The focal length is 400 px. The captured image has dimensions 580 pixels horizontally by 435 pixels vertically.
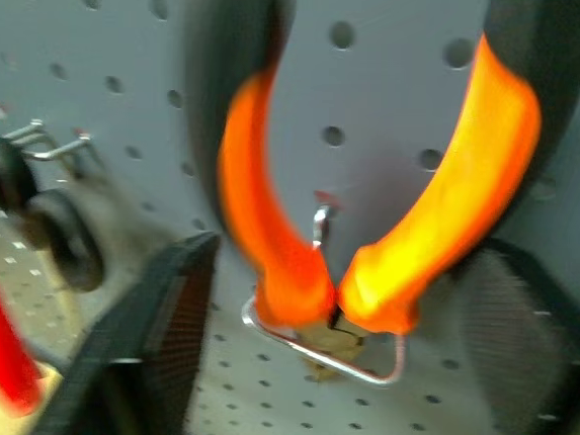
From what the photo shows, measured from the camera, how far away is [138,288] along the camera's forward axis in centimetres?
7.1

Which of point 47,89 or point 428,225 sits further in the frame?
point 47,89

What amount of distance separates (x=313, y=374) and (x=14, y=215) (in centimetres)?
14.1

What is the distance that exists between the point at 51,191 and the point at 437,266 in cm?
14.0

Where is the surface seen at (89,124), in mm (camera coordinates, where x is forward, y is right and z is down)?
(152, -76, -35)

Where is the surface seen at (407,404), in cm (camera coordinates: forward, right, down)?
(17.4, 5.2, 8.2)

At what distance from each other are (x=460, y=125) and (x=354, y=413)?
170mm

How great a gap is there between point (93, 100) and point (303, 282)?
0.11m

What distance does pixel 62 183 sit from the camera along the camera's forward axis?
0.590 ft

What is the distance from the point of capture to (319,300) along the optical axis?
0.10m

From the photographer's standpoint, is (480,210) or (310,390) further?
(310,390)

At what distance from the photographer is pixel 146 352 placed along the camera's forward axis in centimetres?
6.0

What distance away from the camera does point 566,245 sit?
0.10 meters

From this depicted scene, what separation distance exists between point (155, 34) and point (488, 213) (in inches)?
4.11

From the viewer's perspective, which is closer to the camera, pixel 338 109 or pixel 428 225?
pixel 428 225

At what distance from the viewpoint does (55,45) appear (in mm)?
137

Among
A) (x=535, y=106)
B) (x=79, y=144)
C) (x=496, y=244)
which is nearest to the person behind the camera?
(x=535, y=106)

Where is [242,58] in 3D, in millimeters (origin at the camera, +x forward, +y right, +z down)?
(57, -7, -23)

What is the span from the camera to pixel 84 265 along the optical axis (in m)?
0.16

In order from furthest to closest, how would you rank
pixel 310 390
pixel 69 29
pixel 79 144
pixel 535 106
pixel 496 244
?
1. pixel 310 390
2. pixel 79 144
3. pixel 69 29
4. pixel 496 244
5. pixel 535 106

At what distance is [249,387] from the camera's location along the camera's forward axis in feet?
0.74

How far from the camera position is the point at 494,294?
0.07 m

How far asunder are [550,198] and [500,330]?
0.04 meters
